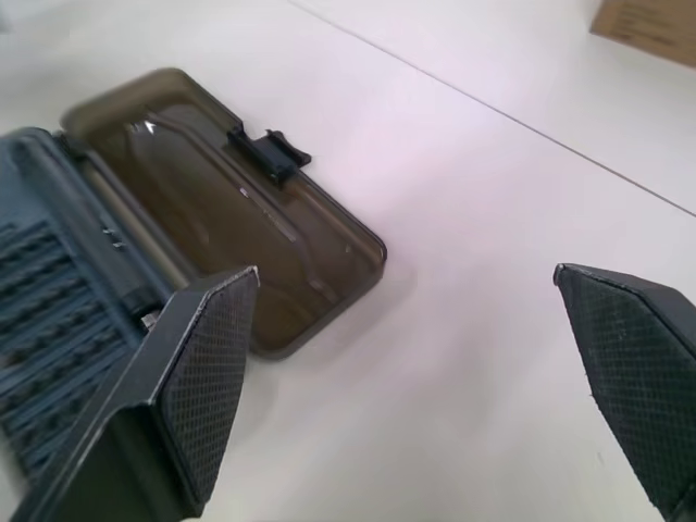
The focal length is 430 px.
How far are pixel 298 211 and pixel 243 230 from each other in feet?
0.103

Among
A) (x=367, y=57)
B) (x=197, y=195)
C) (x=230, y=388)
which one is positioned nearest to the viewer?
(x=230, y=388)

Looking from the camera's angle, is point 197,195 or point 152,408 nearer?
point 152,408

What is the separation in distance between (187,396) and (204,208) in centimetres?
18.3

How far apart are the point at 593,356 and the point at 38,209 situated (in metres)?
0.253

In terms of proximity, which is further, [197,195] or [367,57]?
[367,57]

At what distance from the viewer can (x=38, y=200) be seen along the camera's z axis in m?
0.223

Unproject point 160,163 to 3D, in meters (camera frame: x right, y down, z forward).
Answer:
(-0.108, -0.058, 0.252)

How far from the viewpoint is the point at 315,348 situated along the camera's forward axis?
0.195 metres

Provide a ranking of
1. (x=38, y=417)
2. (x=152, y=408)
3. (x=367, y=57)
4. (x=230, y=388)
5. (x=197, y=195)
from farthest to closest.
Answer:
(x=367, y=57) > (x=197, y=195) > (x=38, y=417) > (x=230, y=388) > (x=152, y=408)

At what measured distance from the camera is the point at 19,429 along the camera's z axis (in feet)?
0.539

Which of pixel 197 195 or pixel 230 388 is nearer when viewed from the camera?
pixel 230 388

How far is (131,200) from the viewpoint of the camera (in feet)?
0.771

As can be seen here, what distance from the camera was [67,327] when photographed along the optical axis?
18.6cm

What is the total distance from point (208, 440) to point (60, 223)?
0.640 feet

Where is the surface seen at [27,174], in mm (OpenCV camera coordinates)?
(-174, -48, 234)

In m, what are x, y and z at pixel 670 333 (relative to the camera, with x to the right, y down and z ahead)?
(0.051, 0.011, 0.065)

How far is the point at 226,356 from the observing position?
8.0 centimetres

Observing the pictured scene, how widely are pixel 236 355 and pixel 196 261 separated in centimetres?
13.8

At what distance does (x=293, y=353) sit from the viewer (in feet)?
0.631

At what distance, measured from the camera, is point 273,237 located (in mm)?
222

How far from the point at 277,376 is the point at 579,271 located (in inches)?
5.20

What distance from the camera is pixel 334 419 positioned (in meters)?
0.176
